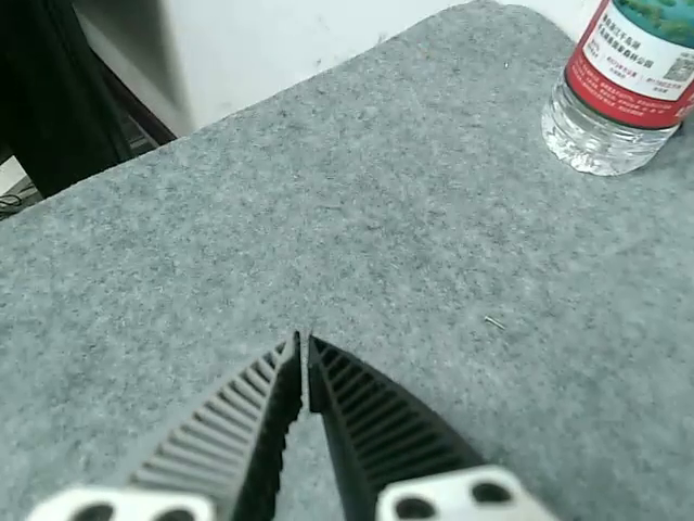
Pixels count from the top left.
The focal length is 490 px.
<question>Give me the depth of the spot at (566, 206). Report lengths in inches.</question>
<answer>10.3 inches</answer>
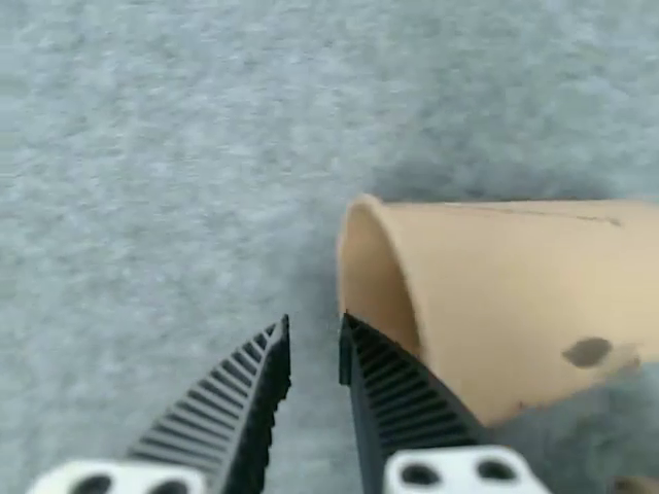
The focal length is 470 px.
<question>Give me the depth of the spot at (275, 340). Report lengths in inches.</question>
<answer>4.5 inches</answer>
